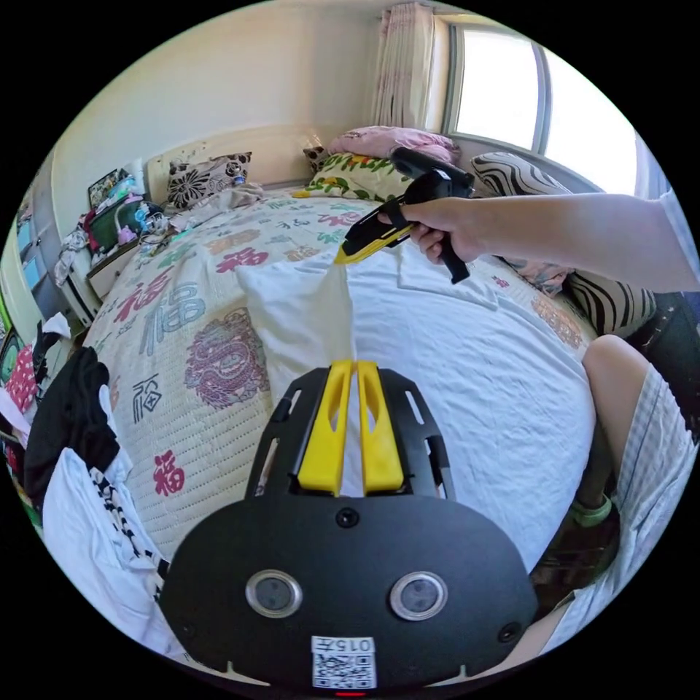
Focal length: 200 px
Which is nearer to us in this shot, the point at (336, 186) or the point at (378, 313)? Tell me briefly. The point at (378, 313), it seems.
Find the depth of the point at (499, 308). Round it. Tell me briefly. 33 centimeters.
camera-to-point at (472, 431) minus camera-to-point at (360, 536)? Round it. Tell me briefly. Roughly 15 centimeters farther from the camera.
